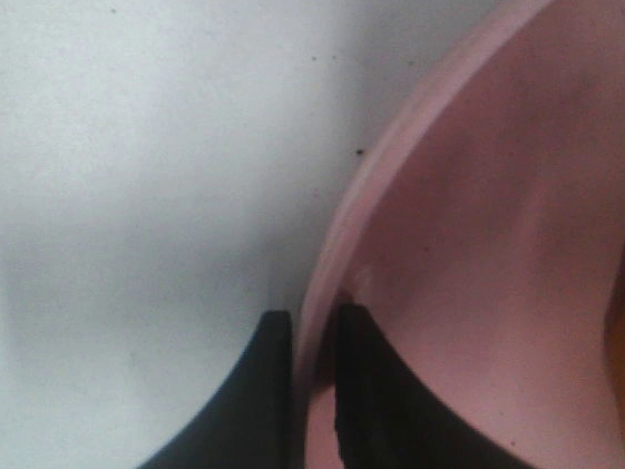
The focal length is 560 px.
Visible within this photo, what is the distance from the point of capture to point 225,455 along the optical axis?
0.068 metres

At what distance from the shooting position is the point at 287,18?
0.326 feet

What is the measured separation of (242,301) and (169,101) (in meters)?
0.044

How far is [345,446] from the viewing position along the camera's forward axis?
8.7cm

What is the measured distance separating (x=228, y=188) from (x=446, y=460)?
64mm

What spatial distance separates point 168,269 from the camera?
4.48 inches

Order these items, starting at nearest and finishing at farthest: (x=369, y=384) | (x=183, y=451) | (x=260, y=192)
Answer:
(x=183, y=451)
(x=369, y=384)
(x=260, y=192)

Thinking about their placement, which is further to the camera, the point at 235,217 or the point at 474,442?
the point at 235,217

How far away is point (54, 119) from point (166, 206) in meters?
0.026

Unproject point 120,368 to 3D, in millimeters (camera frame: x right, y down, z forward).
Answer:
(-41, 28, 121)

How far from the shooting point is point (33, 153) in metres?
0.103

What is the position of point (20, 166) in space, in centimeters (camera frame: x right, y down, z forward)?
(-5.5, -1.3, 10.3)

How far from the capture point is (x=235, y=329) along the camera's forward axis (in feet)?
0.397

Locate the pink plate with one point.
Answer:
[479, 214]

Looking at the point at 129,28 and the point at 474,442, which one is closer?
the point at 474,442

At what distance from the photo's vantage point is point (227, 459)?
6.7 cm

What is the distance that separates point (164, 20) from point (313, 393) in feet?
0.256

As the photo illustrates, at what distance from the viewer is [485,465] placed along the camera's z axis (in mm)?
69
